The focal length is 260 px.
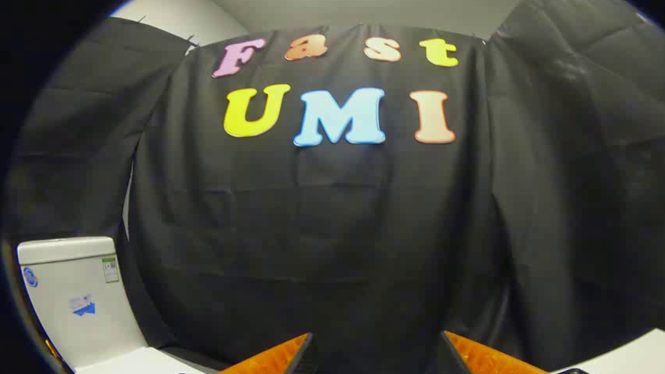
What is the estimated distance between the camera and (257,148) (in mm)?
998

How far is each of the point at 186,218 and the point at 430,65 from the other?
133.9 centimetres

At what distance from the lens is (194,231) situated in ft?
3.065

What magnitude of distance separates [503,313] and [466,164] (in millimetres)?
620

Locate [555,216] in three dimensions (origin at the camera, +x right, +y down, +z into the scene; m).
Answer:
(0.577, 0.058, 0.484)

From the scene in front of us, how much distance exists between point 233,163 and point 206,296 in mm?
614

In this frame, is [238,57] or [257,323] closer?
[257,323]

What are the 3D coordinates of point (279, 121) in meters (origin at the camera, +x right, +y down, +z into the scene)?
(-0.226, -0.317, 1.027)

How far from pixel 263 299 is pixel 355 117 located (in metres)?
0.852

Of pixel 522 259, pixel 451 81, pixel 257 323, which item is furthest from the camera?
pixel 451 81

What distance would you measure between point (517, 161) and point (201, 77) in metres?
1.576

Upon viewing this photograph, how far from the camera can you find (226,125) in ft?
3.489

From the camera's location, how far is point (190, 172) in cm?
101.1

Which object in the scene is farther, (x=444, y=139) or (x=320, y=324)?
(x=444, y=139)

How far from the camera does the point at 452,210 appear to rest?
0.823 metres

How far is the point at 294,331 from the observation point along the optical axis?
0.780 meters

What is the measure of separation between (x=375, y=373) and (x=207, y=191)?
1.044 metres

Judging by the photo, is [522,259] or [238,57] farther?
[238,57]

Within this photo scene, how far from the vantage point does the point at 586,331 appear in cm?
26.4

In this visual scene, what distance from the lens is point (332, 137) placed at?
0.960 m

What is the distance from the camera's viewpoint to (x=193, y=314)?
84.6cm

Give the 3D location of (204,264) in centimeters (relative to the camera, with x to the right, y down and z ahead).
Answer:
(-52.5, 31.8, 89.1)

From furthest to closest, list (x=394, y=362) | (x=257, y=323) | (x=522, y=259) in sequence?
1. (x=257, y=323)
2. (x=394, y=362)
3. (x=522, y=259)
